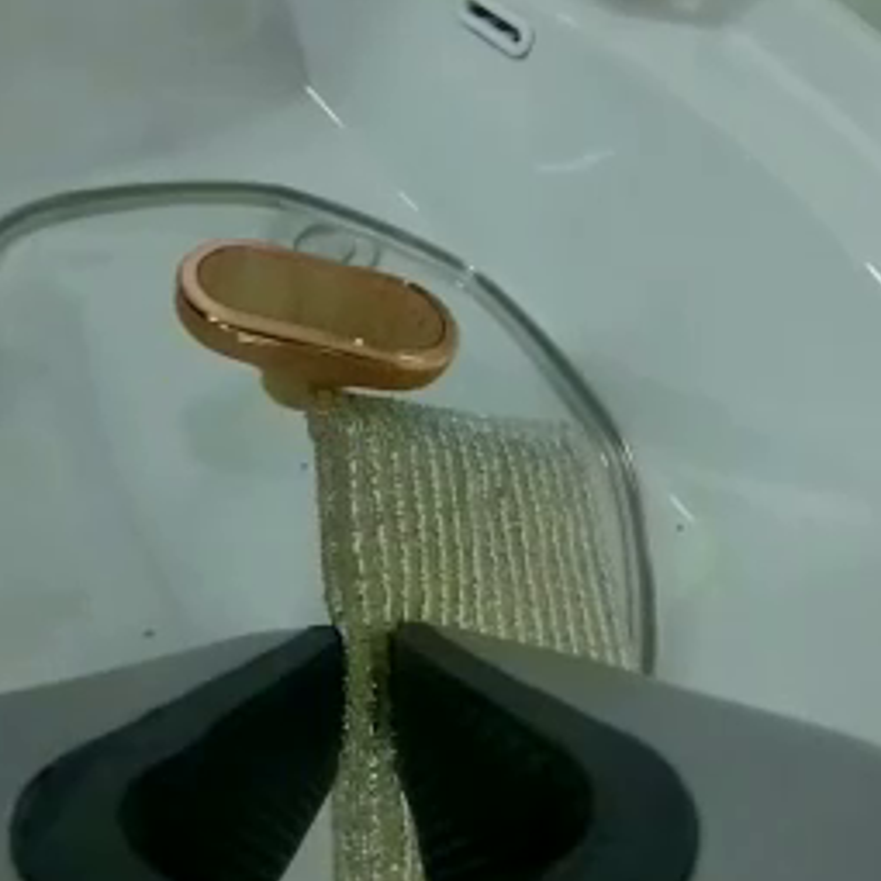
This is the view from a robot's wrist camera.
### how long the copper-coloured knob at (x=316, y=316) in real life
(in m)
0.069 metres

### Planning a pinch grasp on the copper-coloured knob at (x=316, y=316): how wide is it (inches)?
1.6 inches

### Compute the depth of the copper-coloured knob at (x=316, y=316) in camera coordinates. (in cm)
13.6 centimetres

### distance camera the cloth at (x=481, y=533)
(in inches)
5.0 inches

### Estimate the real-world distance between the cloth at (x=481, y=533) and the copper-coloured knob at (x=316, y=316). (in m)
0.071 metres

